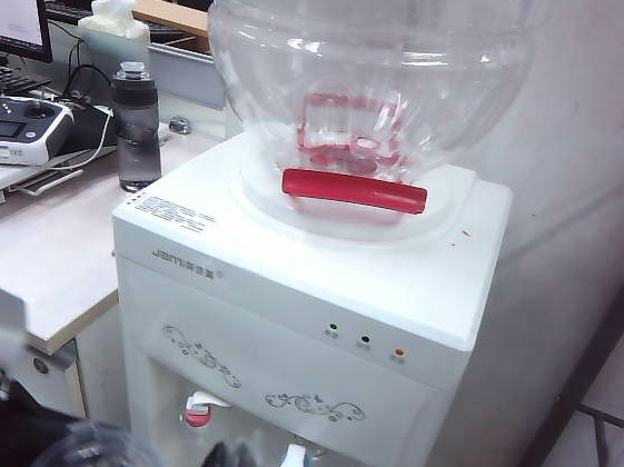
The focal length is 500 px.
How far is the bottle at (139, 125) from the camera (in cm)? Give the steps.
Actual span ≈ 6.9 cm
Edge pixels: (115, 128), (158, 124)
Span in the image = √((158 - 115)² + (128 - 124)²) = 43 px
Distance = focal length × actual span / span in the image = 500 × 6.9 / 43 = 80.2 cm
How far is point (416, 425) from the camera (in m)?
0.37
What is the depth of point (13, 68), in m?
1.14
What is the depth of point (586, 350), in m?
0.59
